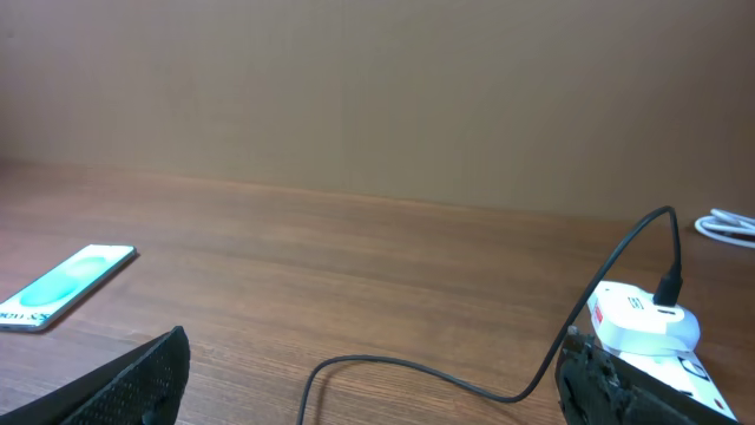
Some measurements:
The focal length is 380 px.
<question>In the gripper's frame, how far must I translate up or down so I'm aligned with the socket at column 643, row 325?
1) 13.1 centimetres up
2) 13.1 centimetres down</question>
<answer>2) 13.1 centimetres down</answer>
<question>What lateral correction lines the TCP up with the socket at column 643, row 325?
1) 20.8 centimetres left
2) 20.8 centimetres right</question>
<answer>2) 20.8 centimetres right</answer>
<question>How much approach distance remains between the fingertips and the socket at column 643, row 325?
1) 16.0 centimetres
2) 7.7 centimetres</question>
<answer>1) 16.0 centimetres</answer>
